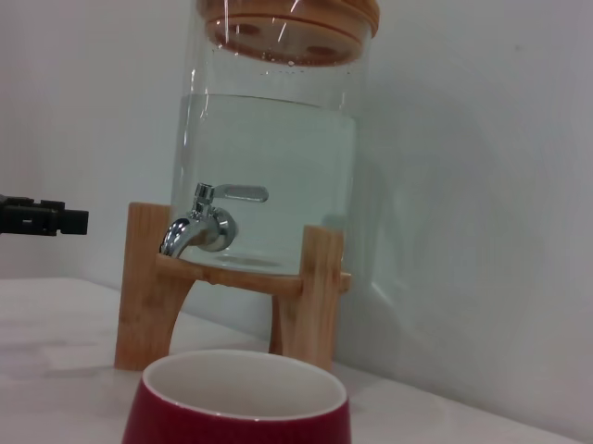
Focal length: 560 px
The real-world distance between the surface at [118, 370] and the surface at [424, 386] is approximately 27.6 centimeters.
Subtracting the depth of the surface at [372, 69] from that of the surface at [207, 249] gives -14.0 centimeters.
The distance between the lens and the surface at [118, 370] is 48.1 centimeters.
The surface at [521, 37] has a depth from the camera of 47.1 centimeters.
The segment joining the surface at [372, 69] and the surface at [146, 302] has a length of 30.8 centimeters.
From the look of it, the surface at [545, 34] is 45.9 centimeters from the camera.
